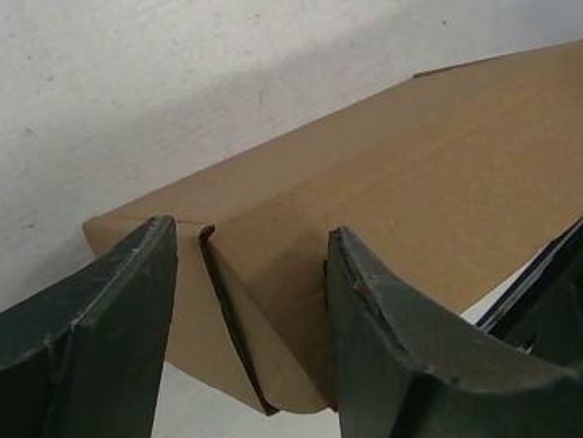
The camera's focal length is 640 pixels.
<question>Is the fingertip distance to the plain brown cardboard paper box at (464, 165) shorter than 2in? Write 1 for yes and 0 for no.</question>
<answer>0</answer>
